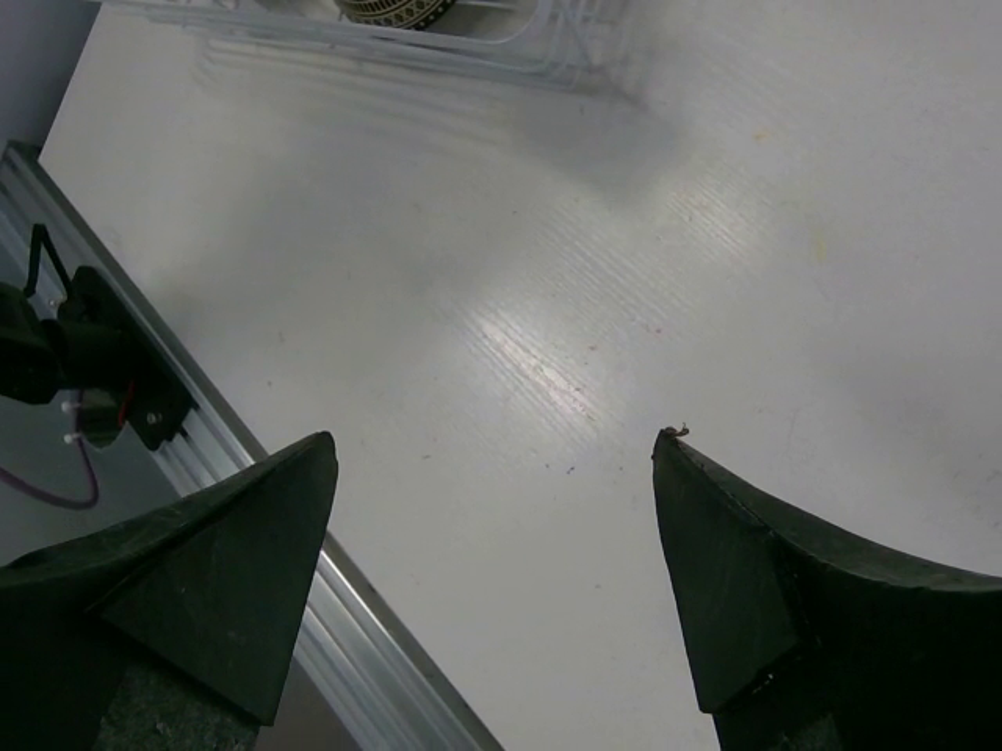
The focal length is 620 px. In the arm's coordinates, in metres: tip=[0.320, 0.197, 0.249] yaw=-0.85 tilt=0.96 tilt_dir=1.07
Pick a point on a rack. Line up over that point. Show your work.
Rack: at (537, 43)
Going straight down, the gripper lands at: (685, 404)
Gap right in the picture ~ -0.093 m
Gap up in the picture ~ 0.232 m
Picture right, in the arm's axes = (cos(yaw), sin(yaw)) = (cos(-0.85), sin(-0.85)) = (0.660, -0.751)
Picture up, in the arm's axes = (-sin(yaw), cos(yaw)) = (0.751, 0.660)
Move = gap right * picture right + gap up * picture up = -0.093 * (0.660, -0.751) + 0.232 * (0.751, 0.660) = (0.113, 0.223) m
Target = tip + move = (0.320, 0.197) + (0.113, 0.223) = (0.433, 0.420) m
Length of the move = sqrt(0.113**2 + 0.223**2) = 0.250 m
Lined up already (within 0.02 m)? 0.250 >= 0.02, so no
